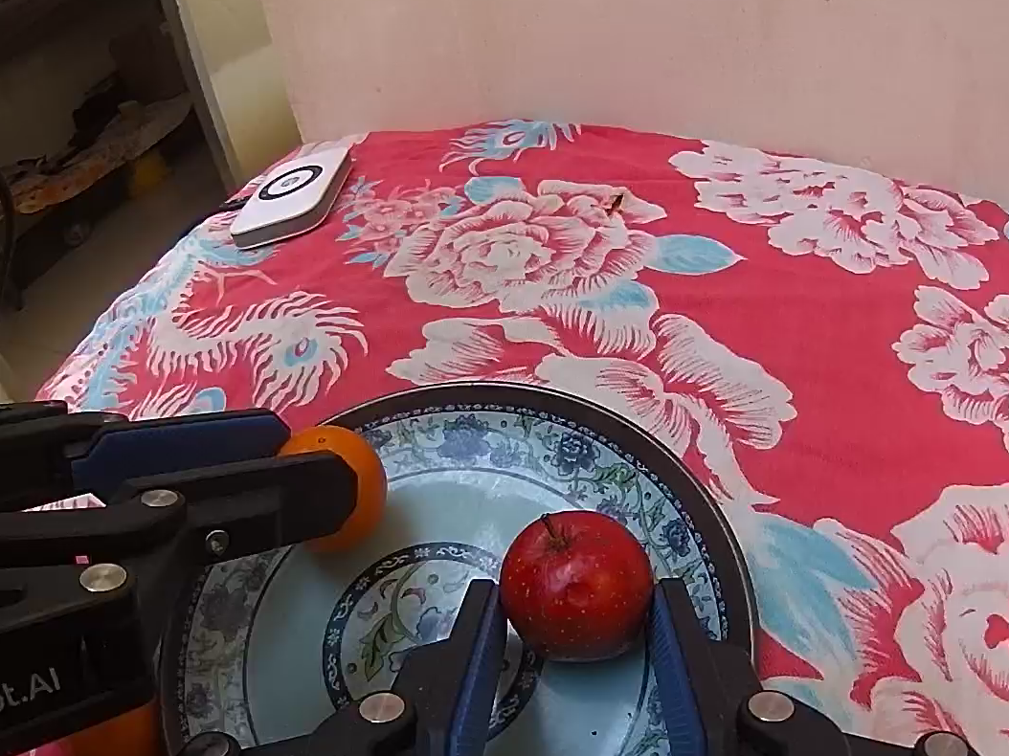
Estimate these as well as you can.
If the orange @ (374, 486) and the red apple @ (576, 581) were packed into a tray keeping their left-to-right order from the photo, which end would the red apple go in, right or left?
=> Right
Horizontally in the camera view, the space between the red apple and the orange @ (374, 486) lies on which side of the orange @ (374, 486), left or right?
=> Right
